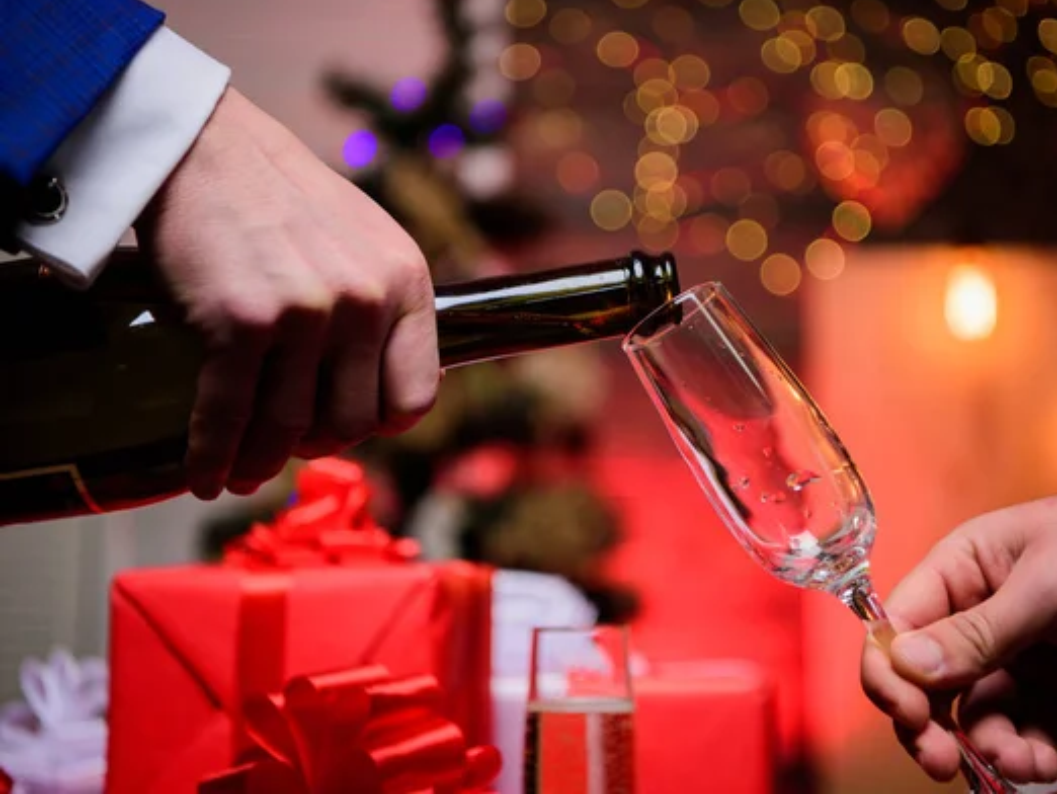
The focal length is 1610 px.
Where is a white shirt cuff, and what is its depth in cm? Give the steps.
Location: (124, 154)
Edges: (49, 266), (195, 49)
Size in the image = √((195 − 49)² + (266 − 49)²) = 262 px
Real size ≈ 7.5 cm
Depth = focal length × real size ÷ size in the image = 1610 × 7.5 ÷ 262 = 46.1 cm
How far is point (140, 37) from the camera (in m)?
0.470
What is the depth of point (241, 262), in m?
0.454
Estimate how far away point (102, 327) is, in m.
0.563
